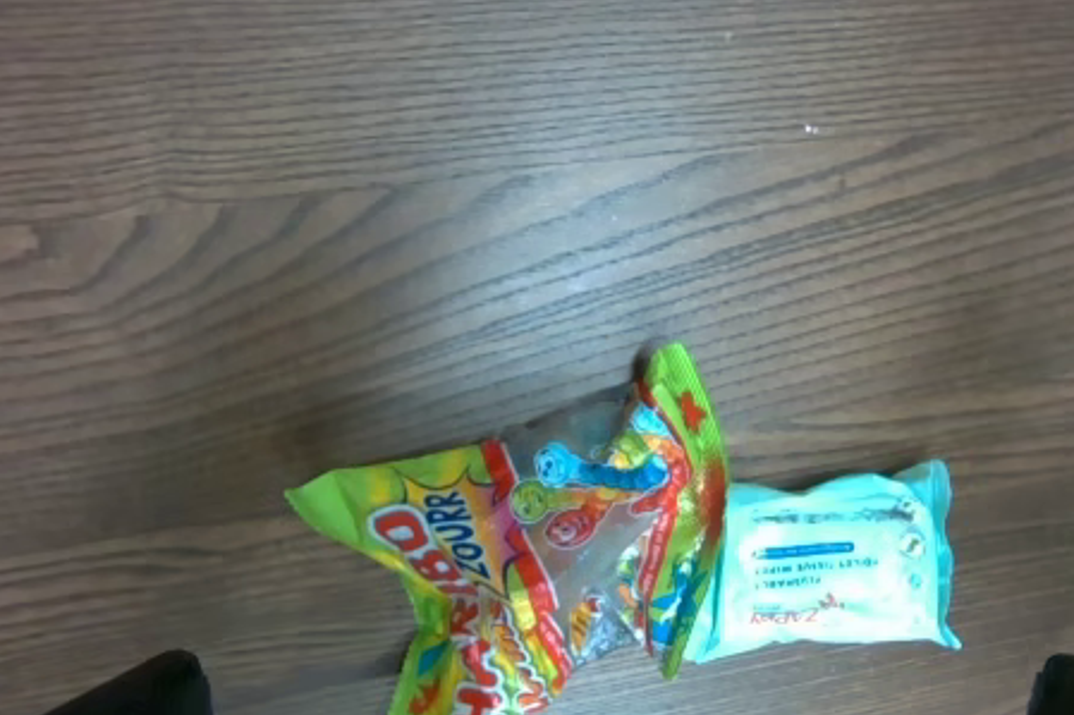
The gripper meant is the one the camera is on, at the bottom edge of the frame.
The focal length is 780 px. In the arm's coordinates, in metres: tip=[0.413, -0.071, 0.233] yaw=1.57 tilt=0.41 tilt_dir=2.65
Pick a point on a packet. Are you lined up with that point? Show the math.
Packet: at (835, 553)
Where the gripper would land: (498, 457)
Gap right in the picture ≈ 0.144 m
Gap up in the picture ≈ -0.045 m
Picture right, in the arm's axes = (cos(yaw), sin(yaw)) = (cos(1.57), sin(1.57)) = (0.001, 1.000)
Picture up, in the arm's axes = (-sin(yaw), cos(yaw)) = (-1.000, 0.001)
Move = gap right × picture right + gap up × picture up = 0.144 × (0.001, 1.000) + (-0.045) × (-1.000, 0.001) = (0.045, 0.144) m
Goal = tip + move = (0.413, -0.071) + (0.045, 0.144) = (0.458, 0.073) m
Length of the move = √(0.045² + 0.144²) = 0.151 m
Lined up (within 0.02 m)? 0.151 ≥ 0.02, so no
